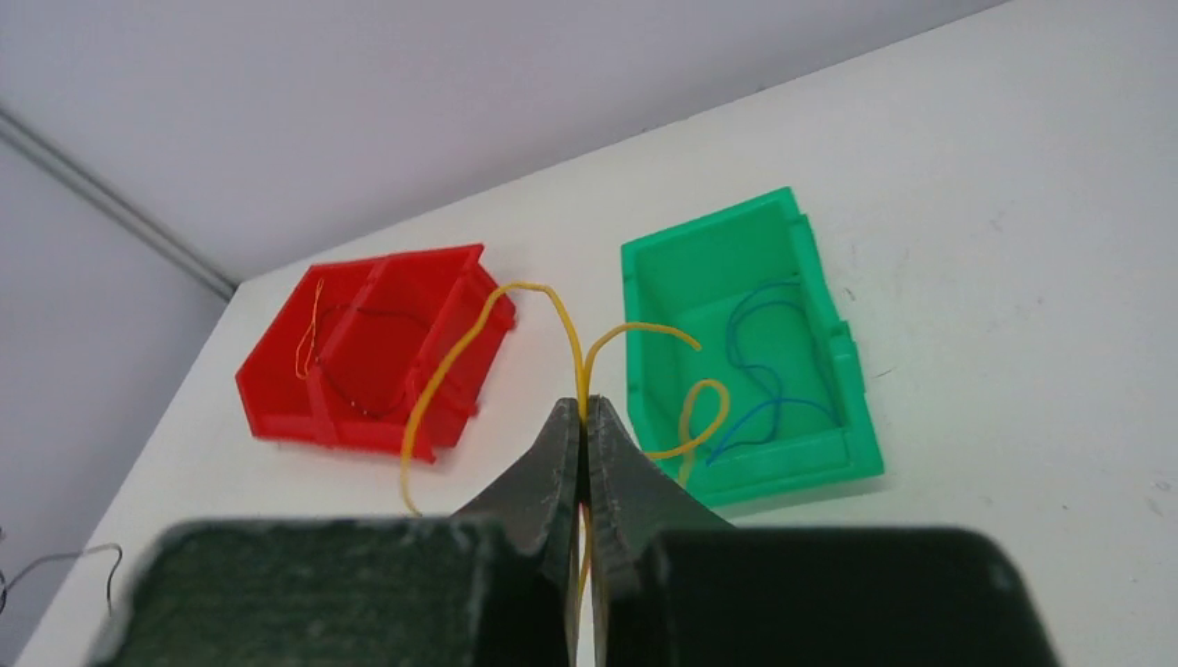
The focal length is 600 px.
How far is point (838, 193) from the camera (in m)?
0.472
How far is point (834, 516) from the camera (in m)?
0.330
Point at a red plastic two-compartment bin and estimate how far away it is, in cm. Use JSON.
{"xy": [395, 305], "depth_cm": 56.9}
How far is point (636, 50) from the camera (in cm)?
59.3
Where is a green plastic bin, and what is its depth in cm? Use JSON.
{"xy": [738, 256], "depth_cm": 41.9}
